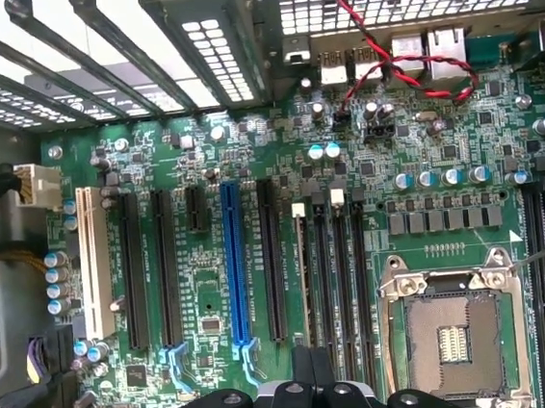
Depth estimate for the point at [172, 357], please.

Approximately 20.5 centimetres.

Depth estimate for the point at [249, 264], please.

Approximately 21.7 centimetres.

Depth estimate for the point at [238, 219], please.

Approximately 21.1 centimetres.

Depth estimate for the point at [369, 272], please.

Approximately 21.0 centimetres.

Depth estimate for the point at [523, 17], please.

Approximately 18.1 centimetres.

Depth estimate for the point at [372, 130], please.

Approximately 20.6 centimetres.

